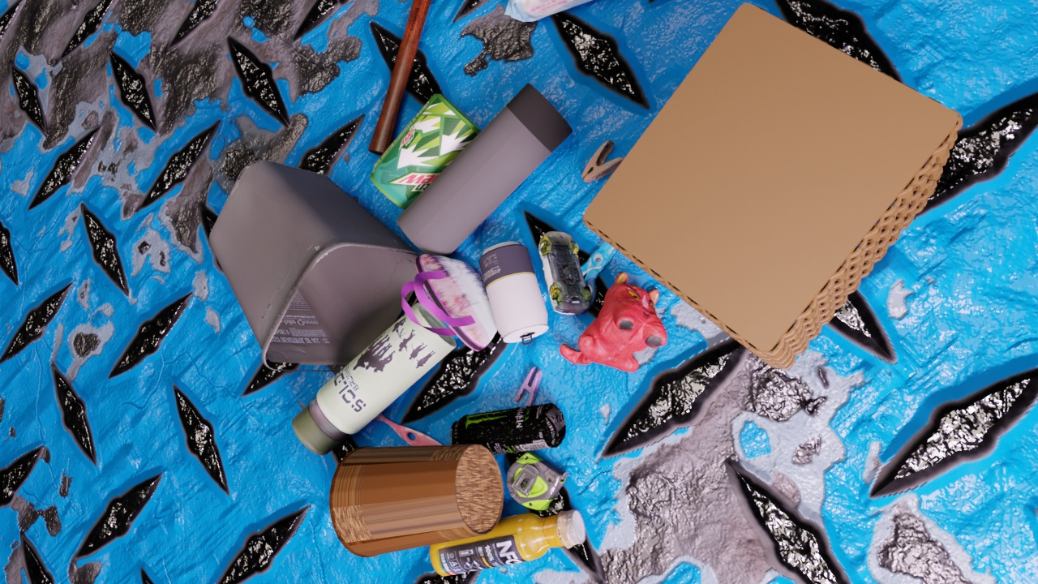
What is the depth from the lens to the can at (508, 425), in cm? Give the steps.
Edges: (451, 440), (565, 423)
Physical span across the line of sight ≈ 14.0 cm
Span in the image = √((565 − 451)² + (440 − 423)²) = 115 px
Focal length ≈ 740 px
Distance from the camera = focal length × physical span / span in the image = 740 × 14.0 / 115 = 90.1 cm
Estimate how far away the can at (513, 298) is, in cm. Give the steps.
Edges: (498, 244), (529, 343)
Physical span across the line of sight ≈ 12.8 cm
Span in the image = √((529 − 498)² + (343 − 244)²) = 104 px
Distance from the camera = focal length × physical span / span in the image = 740 × 12.8 / 104 = 91.1 cm
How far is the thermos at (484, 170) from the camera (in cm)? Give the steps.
Edges: (552, 104), (415, 246)
Physical span across the line of sight ≈ 25.1 cm
Span in the image = √((552 − 415)² + (246 − 104)²) = 197 px
Distance from the camera = focal length × physical span / span in the image = 740 × 25.1 / 197 = 94.3 cm
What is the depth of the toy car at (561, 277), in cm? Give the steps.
Edges: (553, 231), (575, 314)
Physical span across the line of sight ≈ 10.4 cm
Span in the image = √((575 − 553)² + (314 − 231)²) = 86 px
Distance from the camera = focal length × physical span / span in the image = 740 × 10.4 / 86 = 89.5 cm
